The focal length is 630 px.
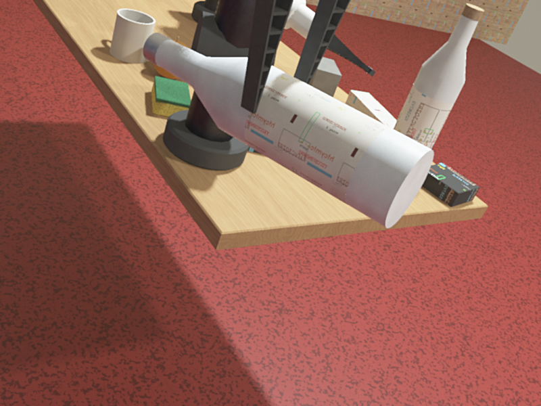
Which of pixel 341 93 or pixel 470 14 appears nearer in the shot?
pixel 470 14

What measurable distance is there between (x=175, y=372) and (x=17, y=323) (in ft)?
1.221

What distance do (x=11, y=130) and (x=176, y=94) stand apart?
126.3cm

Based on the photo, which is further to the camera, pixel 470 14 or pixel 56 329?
pixel 56 329

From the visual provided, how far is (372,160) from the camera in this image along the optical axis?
20.25 inches

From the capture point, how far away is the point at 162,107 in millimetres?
1019

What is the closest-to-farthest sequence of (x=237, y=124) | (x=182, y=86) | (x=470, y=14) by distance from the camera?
1. (x=237, y=124)
2. (x=470, y=14)
3. (x=182, y=86)

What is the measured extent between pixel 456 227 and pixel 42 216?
1.574 m

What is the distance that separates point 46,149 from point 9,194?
294mm

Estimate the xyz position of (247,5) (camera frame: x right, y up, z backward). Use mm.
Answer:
(-30, 255, -822)

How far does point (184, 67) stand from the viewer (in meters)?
0.614

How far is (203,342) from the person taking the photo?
155.8 centimetres

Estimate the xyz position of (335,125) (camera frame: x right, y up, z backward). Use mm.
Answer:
(54, 65, -532)

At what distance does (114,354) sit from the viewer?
4.724 feet

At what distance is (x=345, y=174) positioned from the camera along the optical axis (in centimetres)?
52.5

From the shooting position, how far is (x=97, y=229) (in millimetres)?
1800

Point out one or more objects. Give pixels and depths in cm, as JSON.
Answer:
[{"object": "sponge", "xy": [169, 96], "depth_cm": 102.8}, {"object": "bottle", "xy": [306, 132], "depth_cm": 53.7}, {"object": "mug", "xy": [131, 35], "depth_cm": 114.2}, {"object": "box", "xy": [449, 185], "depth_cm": 108.2}]

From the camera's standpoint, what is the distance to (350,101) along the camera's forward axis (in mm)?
1309
